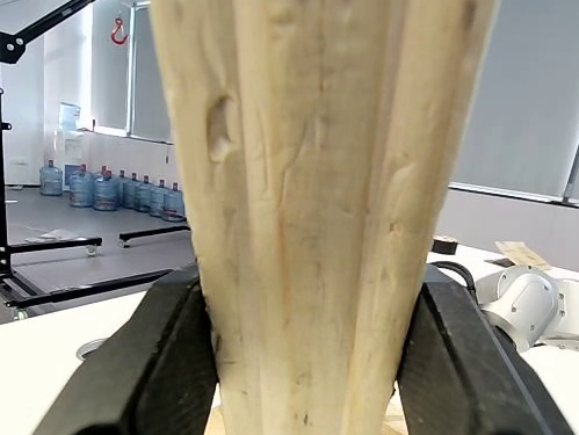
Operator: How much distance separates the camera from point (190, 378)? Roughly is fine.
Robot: About 0.07 m
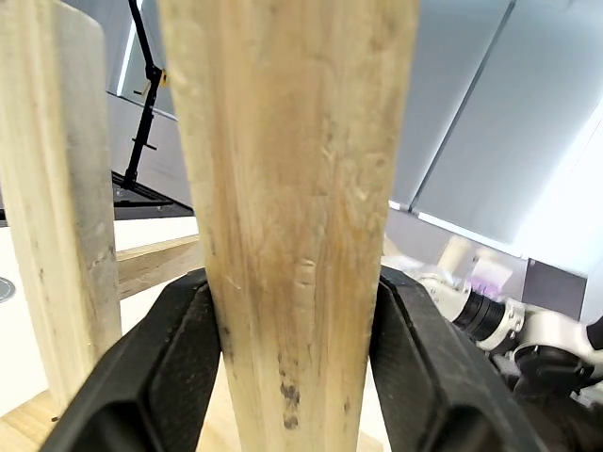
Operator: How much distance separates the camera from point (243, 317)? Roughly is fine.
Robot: About 0.07 m
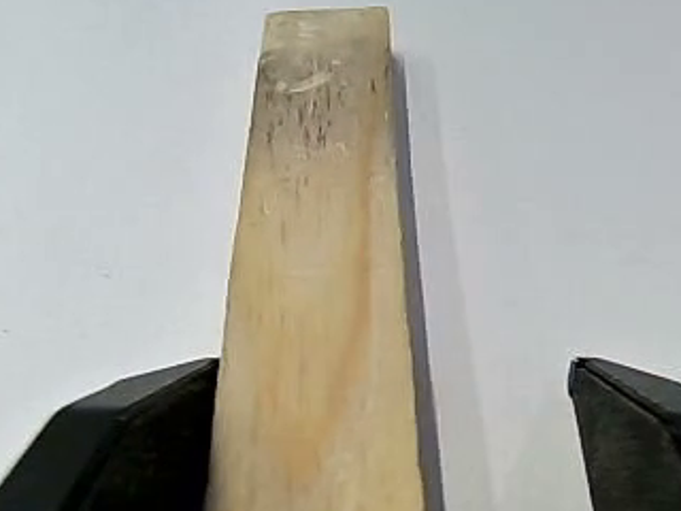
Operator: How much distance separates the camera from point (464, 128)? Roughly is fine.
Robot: About 0.14 m
